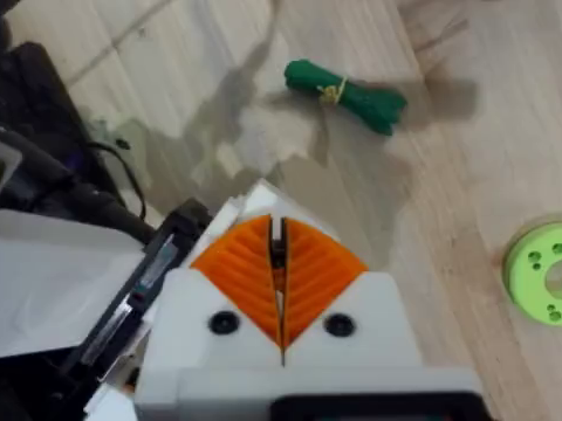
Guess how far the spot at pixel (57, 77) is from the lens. 37.7 cm
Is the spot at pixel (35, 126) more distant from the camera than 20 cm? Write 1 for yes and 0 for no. 1
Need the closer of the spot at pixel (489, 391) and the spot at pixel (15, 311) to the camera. the spot at pixel (15, 311)
